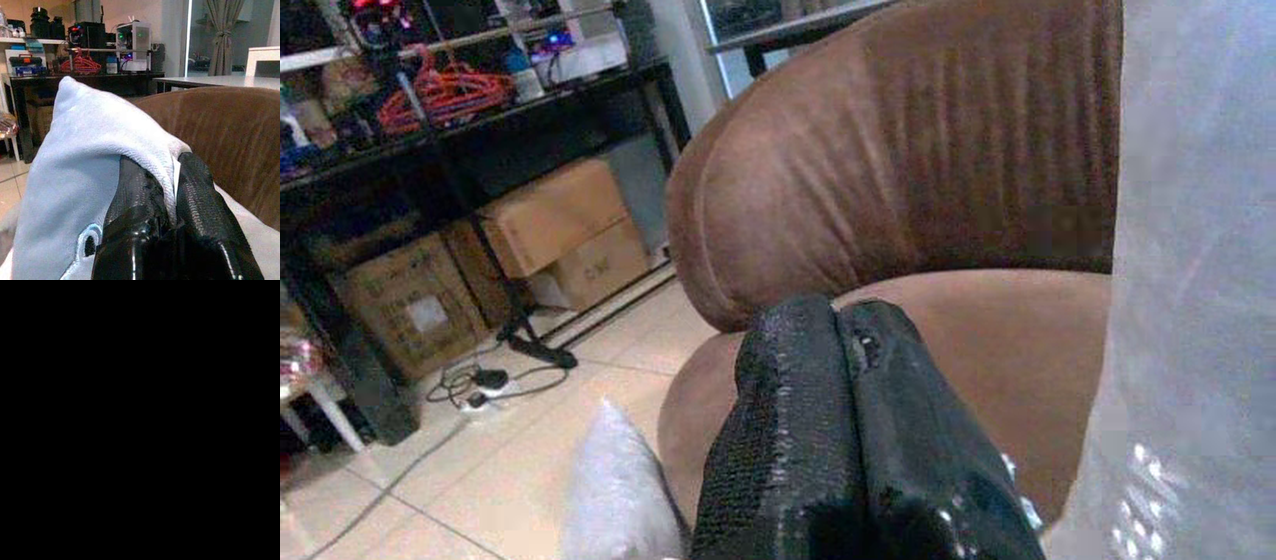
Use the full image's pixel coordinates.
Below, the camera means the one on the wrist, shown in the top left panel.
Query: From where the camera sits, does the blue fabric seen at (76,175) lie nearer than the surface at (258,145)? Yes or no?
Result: yes
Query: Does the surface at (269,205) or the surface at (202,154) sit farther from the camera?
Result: the surface at (202,154)
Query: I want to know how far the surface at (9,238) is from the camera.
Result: 25 inches
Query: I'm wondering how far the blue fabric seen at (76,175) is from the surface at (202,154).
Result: 27 inches
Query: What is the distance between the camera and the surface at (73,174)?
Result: 4 inches
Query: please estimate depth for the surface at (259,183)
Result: 23 inches
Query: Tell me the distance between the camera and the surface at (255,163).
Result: 24 inches
